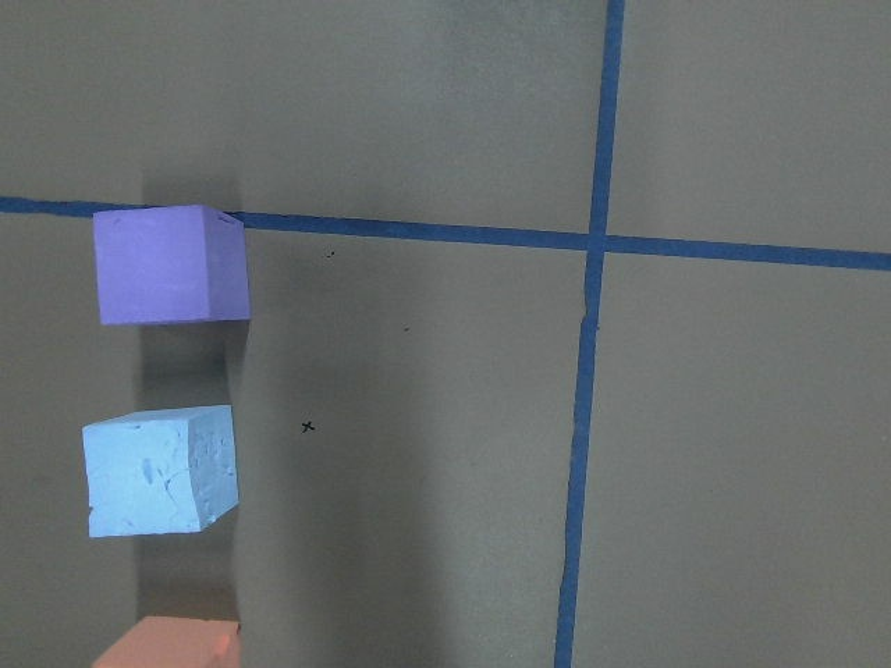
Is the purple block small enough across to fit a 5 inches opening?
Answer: Yes.
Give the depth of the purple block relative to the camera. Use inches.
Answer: 13.2 inches.
